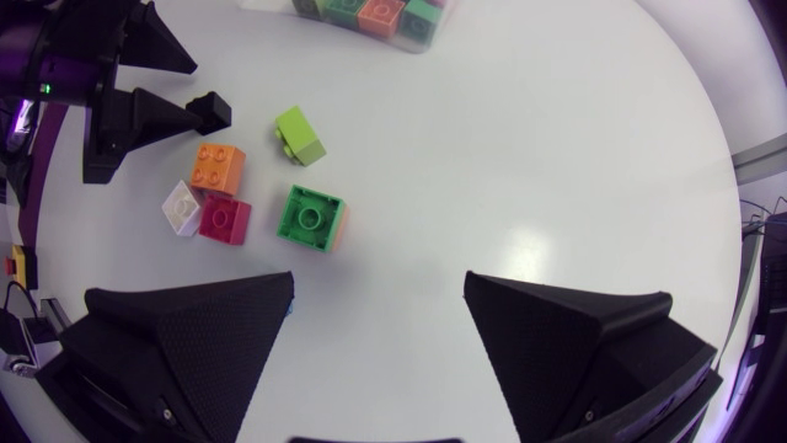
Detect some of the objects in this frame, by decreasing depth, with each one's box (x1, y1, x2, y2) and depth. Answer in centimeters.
- orange toy block: [358, 0, 406, 38]; 18.6 cm
- clear plastic container: [237, 0, 457, 53]; 18.6 cm
- black toy block: [186, 91, 231, 135]; 18.5 cm
- red toy block: [199, 194, 251, 245]; 18.4 cm
- green toy block: [398, 0, 443, 44]; 18.0 cm
- white toy block: [162, 180, 204, 236]; 17.8 cm
- green toy block: [275, 106, 326, 166]; 17.3 cm
- green toy block: [277, 186, 347, 252]; 16.4 cm
- orange toy block: [191, 144, 246, 196]; 16.3 cm

